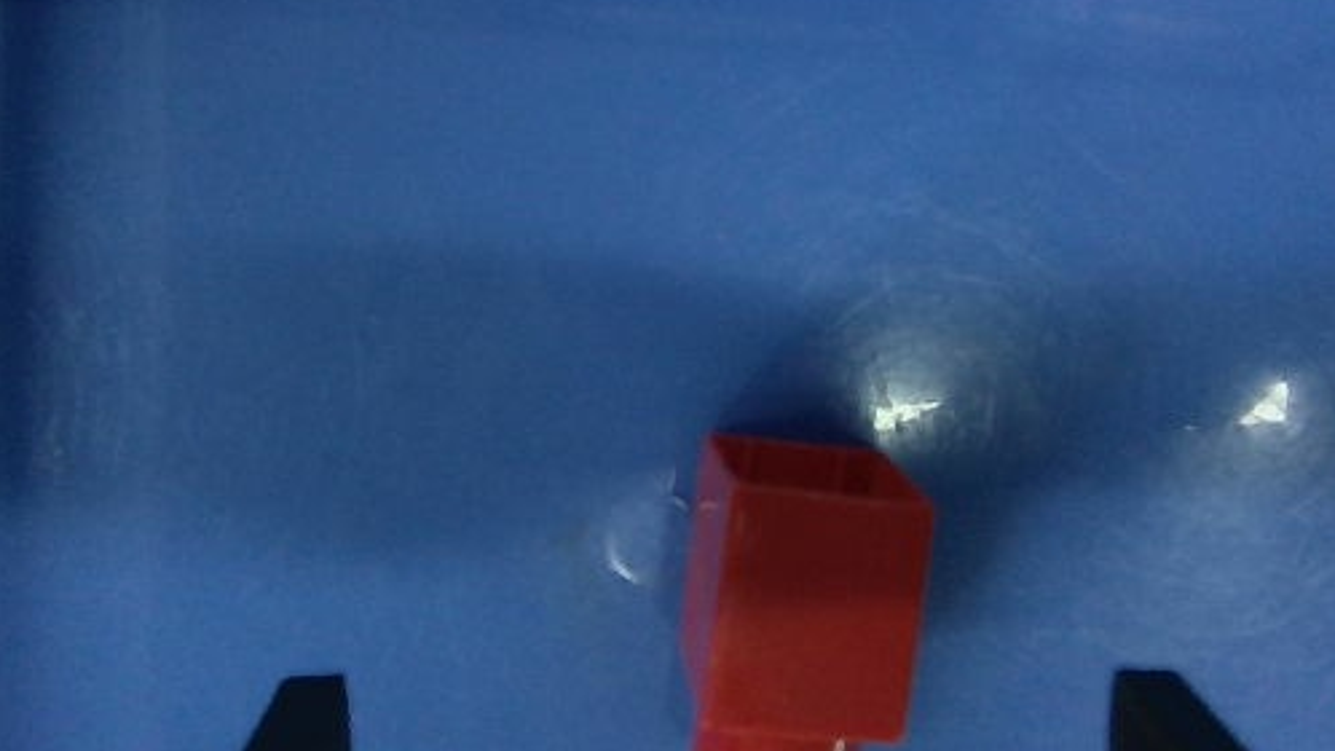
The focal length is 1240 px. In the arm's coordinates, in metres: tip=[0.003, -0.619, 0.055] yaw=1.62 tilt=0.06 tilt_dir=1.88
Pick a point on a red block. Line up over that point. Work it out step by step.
Red block: at (808, 561)
Spot straight below the gripper: (710, 608)
Gap right in the picture ≈ 0.014 m
Gap up in the picture ≈ 0.007 m
Picture right, in the arm's axes = (cos(yaw), sin(yaw)) = (cos(1.62), sin(1.62)) = (-0.049, 0.999)
Picture up, in the arm's axes = (-sin(yaw), cos(yaw)) = (-0.999, -0.049)
Move = gap right · picture right + gap up · picture up = 0.014 · (-0.049, 0.999) + 0.007 · (-0.999, -0.049) = (-0.008, 0.014) m
New position = tip + move = (0.003, -0.619) + (-0.008, 0.014) = (-0.005, -0.605) m
Distance to move = √((-0.008)² + 0.014²) = 0.016 m
Lined up before the move (within 0.02 m)? 0.016 < 0.02, so yes
